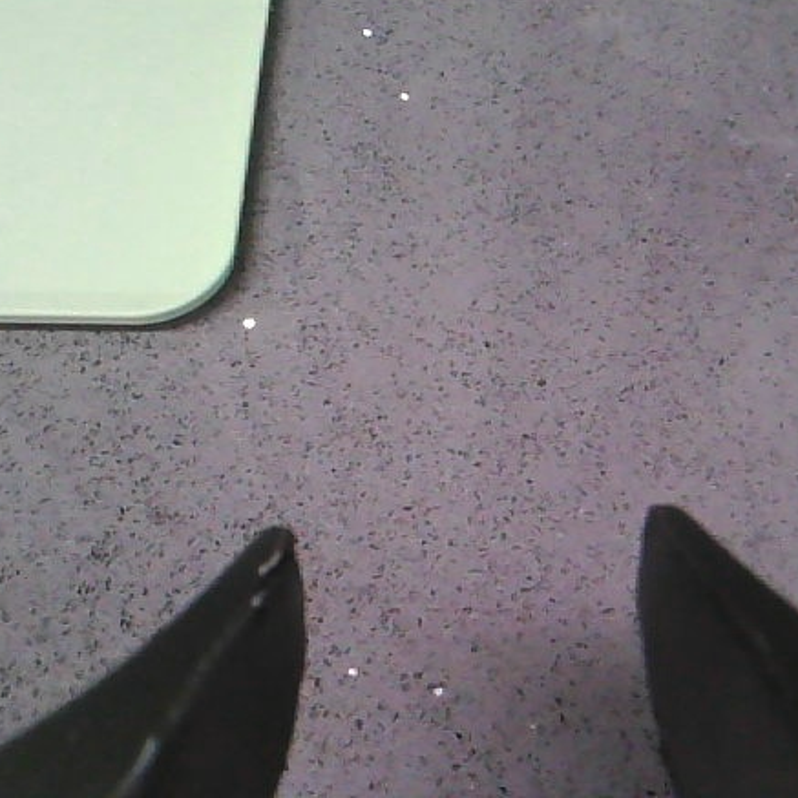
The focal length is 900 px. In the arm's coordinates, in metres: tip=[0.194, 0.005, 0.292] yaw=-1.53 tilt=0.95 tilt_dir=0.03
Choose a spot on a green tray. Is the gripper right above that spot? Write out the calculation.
Green tray: at (72, 63)
Spot straight below the gripper: (474, 789)
Error right in the image ≈ -0.185 m
Error up in the image ≈ 0.307 m
Image right, in the arm's axes = (cos(yaw), sin(yaw)) = (cos(-1.53), sin(-1.53)) = (0.041, -0.999)
Image up, in the arm's axes = (-sin(yaw), cos(yaw)) = (0.999, 0.041)
Move = error right · image right + error up · image up = -0.185 · (0.041, -0.999) + 0.307 · (0.999, 0.041) = (0.299, 0.197) m
New position = tip + move = (0.194, 0.005) + (0.299, 0.197) = (0.493, 0.202) m
Length of the move = √(0.299² + 0.197²) = 0.358 m
Lined up (within 0.02 m)? 0.358 ≥ 0.02, so no
